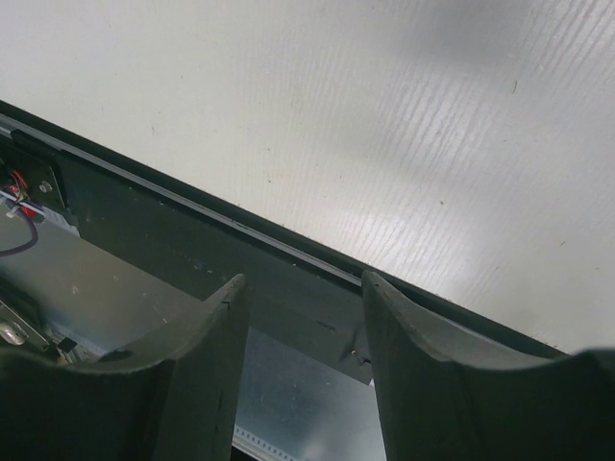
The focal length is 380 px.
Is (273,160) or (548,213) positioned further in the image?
(273,160)

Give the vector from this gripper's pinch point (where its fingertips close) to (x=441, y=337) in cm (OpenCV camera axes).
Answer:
(3.1, 0.5, -6.6)

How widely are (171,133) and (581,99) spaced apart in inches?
11.39

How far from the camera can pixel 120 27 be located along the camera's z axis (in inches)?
10.90

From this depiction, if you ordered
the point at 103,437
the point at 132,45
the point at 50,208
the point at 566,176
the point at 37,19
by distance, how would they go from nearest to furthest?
the point at 103,437
the point at 566,176
the point at 132,45
the point at 37,19
the point at 50,208

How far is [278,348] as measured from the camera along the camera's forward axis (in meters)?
0.450

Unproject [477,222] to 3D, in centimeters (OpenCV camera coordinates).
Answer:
(11.5, -0.9, 25.6)

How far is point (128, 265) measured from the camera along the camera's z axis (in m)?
0.480

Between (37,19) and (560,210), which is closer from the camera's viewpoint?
(560,210)

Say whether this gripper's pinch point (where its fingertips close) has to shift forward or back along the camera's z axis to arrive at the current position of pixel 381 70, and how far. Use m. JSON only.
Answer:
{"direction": "forward", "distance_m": 0.073}

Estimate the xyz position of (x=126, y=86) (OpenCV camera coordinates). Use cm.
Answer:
(-15.2, -12.4, 31.0)

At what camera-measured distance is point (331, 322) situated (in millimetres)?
379

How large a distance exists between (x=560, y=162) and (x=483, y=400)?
21.2cm

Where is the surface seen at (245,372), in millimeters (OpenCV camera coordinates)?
(-89, 192, 525)

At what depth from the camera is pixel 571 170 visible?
8.38 inches

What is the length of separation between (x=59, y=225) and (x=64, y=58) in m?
0.254

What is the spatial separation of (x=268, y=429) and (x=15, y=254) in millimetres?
512

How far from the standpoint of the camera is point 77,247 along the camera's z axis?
508 mm

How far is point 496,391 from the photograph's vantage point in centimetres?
4.7

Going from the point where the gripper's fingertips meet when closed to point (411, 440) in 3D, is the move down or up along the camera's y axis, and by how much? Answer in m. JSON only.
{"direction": "down", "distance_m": 0.027}

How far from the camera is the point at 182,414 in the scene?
0.230ft

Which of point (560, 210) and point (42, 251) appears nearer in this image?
point (560, 210)

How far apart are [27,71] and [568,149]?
1.458 feet

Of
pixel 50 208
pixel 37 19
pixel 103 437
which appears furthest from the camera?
pixel 50 208

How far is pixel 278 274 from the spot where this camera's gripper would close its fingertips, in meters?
0.223

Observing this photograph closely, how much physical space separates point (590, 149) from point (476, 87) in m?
0.070

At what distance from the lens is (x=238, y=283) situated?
0.135 meters
